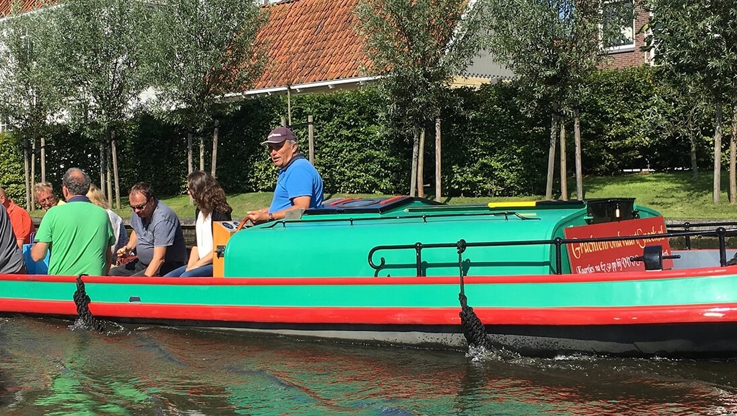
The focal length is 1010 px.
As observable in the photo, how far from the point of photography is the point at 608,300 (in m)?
8.04

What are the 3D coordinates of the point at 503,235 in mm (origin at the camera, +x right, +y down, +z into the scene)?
(1143, 230, 8690)

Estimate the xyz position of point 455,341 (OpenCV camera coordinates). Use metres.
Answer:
(0.74, 1.14, 8.75)

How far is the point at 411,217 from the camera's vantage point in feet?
31.6

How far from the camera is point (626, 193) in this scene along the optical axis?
2057cm

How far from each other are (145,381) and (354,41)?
70.1 ft

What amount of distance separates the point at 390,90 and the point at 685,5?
6075mm

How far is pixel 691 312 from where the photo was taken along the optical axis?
7804 millimetres

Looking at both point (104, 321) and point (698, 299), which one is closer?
point (698, 299)

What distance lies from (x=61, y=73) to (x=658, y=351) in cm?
2055

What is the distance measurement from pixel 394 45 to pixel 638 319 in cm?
1359

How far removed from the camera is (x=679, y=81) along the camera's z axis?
19372mm

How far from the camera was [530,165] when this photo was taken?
2226 centimetres

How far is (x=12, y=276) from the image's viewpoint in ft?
36.3

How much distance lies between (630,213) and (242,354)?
3.82 m

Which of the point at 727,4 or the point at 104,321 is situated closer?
the point at 104,321

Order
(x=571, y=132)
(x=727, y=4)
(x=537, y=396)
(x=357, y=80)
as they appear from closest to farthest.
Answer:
(x=537, y=396)
(x=727, y=4)
(x=571, y=132)
(x=357, y=80)

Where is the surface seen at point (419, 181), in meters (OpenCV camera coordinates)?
(1.09, -0.59, 22.12)

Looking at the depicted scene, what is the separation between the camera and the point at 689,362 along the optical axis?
8160 mm

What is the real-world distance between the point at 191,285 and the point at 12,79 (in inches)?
795

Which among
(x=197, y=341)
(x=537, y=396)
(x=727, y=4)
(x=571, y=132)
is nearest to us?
(x=537, y=396)

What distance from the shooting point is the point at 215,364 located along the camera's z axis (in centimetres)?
868

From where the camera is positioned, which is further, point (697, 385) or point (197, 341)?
point (197, 341)
